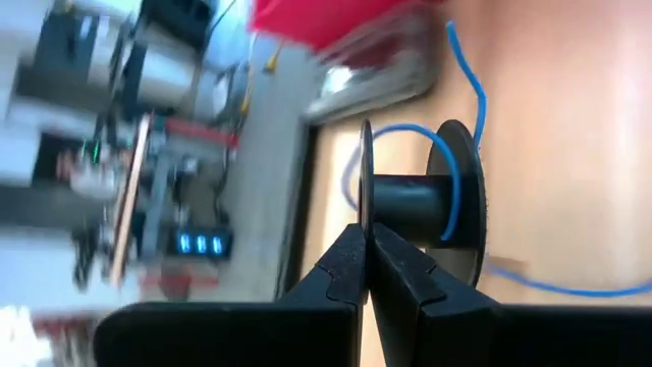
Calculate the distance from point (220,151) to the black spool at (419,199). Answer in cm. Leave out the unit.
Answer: 306.6
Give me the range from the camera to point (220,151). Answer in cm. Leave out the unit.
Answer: 299.5
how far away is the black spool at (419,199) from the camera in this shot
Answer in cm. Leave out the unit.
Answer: 12.3
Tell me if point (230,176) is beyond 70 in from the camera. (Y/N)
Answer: Y
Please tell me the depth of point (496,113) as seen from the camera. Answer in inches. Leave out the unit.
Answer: 8.3
